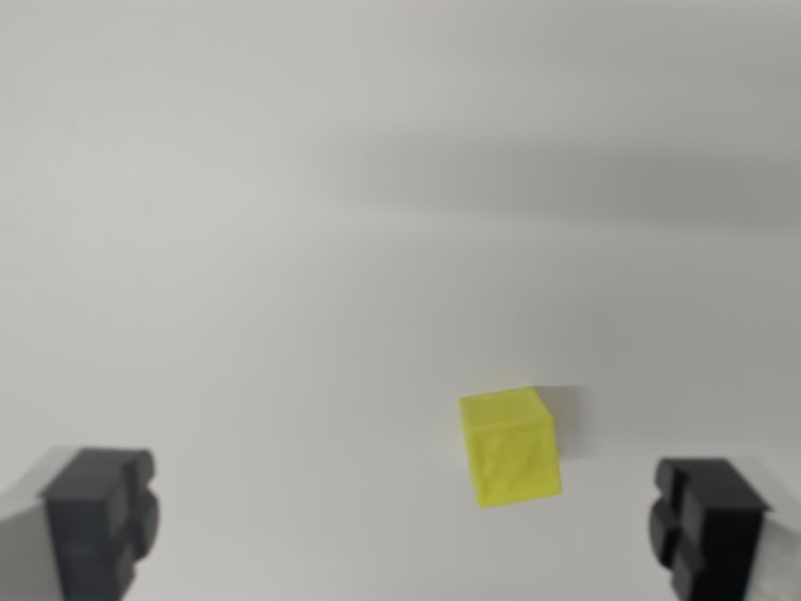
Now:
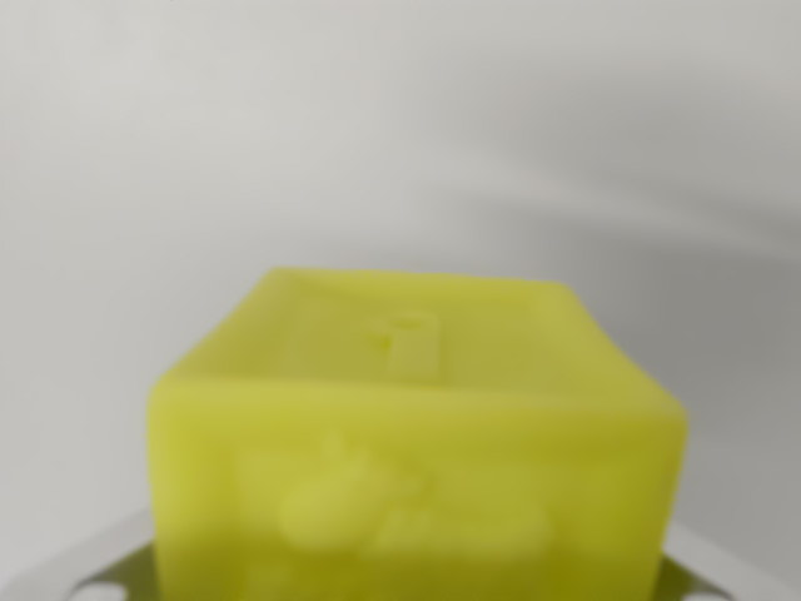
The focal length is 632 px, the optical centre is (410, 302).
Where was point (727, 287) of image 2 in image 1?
[694, 407]
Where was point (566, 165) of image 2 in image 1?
[582, 362]
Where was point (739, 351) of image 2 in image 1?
[711, 441]
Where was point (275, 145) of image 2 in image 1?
[415, 388]
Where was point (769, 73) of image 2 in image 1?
[684, 290]
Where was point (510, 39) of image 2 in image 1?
[535, 305]
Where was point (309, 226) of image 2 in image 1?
[441, 427]
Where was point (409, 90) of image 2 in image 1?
[485, 343]
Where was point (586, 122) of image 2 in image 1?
[588, 337]
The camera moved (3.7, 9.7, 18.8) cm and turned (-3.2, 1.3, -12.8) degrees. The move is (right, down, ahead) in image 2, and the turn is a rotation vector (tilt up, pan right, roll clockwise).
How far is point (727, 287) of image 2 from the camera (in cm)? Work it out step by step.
Match in image 1: (694, 407)
Lens distortion: small
With the camera's turn undone = (694, 407) rotated by (3.2, -1.3, 12.8) degrees = (649, 428)
Parallax in y = 428 - 287 = 141 px
Pixels from centre = 428 - 302 = 126 px
Depth = (focal length * move down - pixels from centre * move ahead) / parallax = (632 * 9.7 - 126 * 18.8) / 141 = (6130.4 - 2368.8) / 141 = 3761.6 / 141 = 26.7 cm
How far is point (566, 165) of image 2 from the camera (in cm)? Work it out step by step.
Match in image 1: (582, 362)
Lens distortion: small
With the camera's turn undone = (582, 362) rotated by (3.2, -1.3, 12.8) degrees = (553, 361)
Parallax in y = 361 - 165 = 196 px
Pixels from centre = 361 - 302 = 59 px
Depth = (focal length * move down - pixels from centre * move ahead) / parallax = (632 * 9.7 - 59 * 18.8) / 196 = (6130.4 - 1109.2) / 196 = 5021.2 / 196 = 25.6 cm
